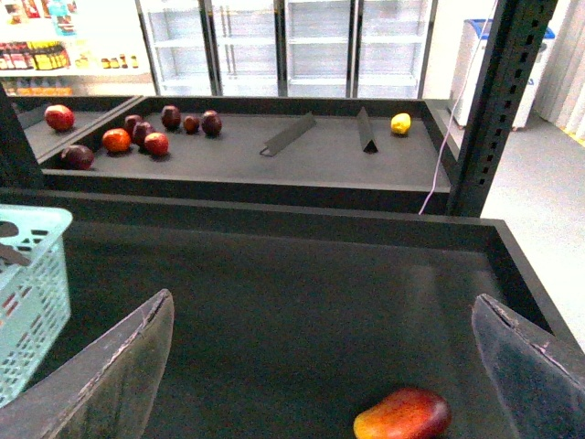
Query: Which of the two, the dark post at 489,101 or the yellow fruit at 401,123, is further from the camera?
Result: The yellow fruit
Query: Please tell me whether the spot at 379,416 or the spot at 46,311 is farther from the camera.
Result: The spot at 46,311
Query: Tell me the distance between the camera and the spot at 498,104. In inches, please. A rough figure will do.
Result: 24 inches
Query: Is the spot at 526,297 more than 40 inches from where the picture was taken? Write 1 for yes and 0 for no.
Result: 0
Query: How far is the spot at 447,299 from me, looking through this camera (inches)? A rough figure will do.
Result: 26 inches
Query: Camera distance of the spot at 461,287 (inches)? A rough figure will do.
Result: 27 inches
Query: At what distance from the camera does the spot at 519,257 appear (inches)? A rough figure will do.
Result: 26 inches
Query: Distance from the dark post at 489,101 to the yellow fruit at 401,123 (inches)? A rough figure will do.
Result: 27 inches
